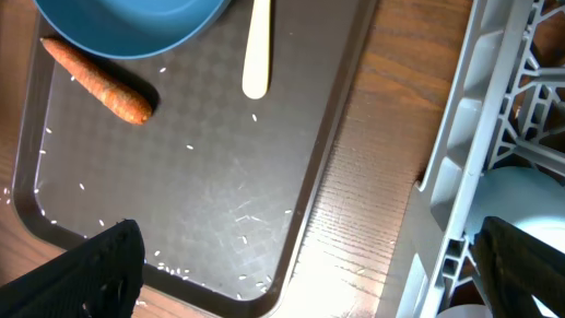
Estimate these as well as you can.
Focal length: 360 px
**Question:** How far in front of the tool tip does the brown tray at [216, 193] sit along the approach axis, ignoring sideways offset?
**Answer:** I'd say 19.9 cm.

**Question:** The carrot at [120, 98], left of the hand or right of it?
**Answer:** Confirmed: left.

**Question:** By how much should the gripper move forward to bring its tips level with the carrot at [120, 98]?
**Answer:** 21.7 cm more.

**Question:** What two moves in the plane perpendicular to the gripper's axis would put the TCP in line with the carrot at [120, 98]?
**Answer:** The sideways and vertical offset from the gripper's axis to the carrot at [120, 98] is 16.1 cm to the left and 4.1 cm down.

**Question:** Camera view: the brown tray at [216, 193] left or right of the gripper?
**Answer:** left

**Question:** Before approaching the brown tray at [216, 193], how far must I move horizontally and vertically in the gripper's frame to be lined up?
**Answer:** It's 8.1 cm to the left and 12.9 cm down.

